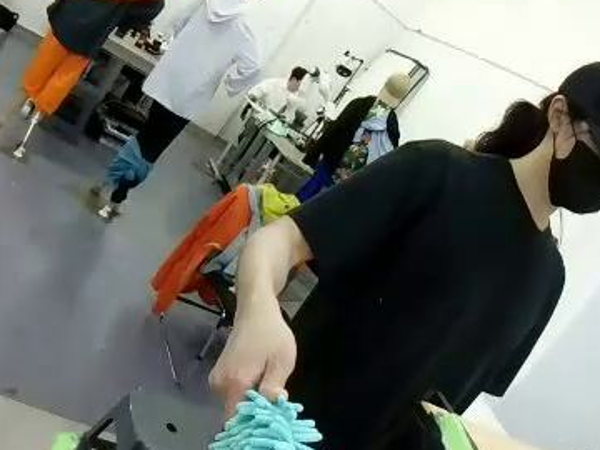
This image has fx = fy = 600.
Prompt: Need the closer of the point at [89, 175] and the point at [60, 292] to the camera. Return JSON.
Response: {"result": "point at [60, 292]"}

Prompt: Say how far the point at [50, 432] is from the point at [534, 54]. Report lengths in meters. Return JSON.
Response: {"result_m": 4.38}

Prompt: Work out how far the point at [464, 285] is from the camera's viewpoint. Report lengths in meters. Return JSON.
Response: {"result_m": 0.79}

